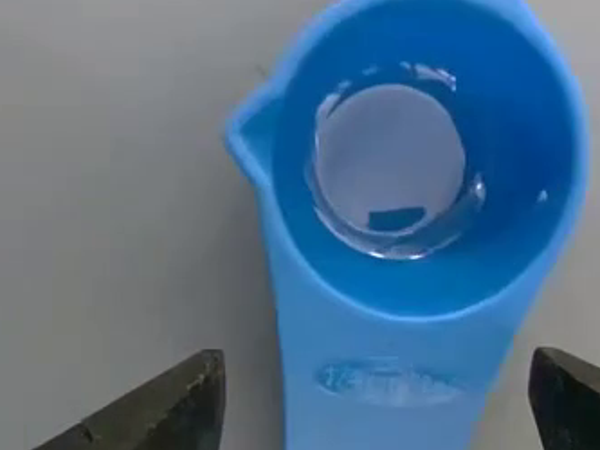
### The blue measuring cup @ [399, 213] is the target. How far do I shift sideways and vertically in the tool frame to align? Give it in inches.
The alignment correction needed for the blue measuring cup @ [399, 213] in the tool frame is 0.1 inches to the right and 1.0 inches up.

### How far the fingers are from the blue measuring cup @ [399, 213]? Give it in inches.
The fingertips are 1.6 inches from the blue measuring cup @ [399, 213].

